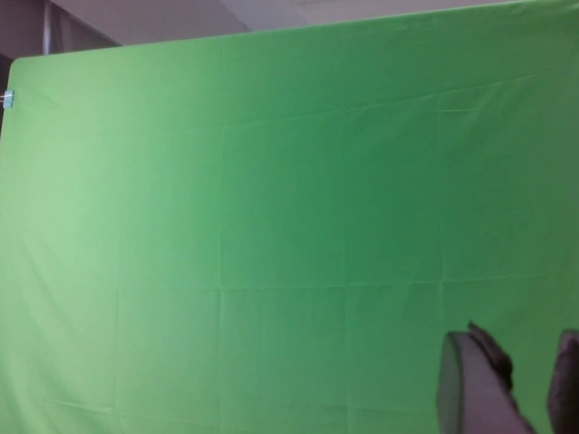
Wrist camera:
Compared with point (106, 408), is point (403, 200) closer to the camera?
yes

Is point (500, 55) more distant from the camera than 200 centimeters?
no

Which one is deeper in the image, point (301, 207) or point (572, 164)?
point (301, 207)

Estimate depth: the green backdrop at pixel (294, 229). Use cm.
78.9

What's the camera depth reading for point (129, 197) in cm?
90.1

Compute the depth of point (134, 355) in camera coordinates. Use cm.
86.4

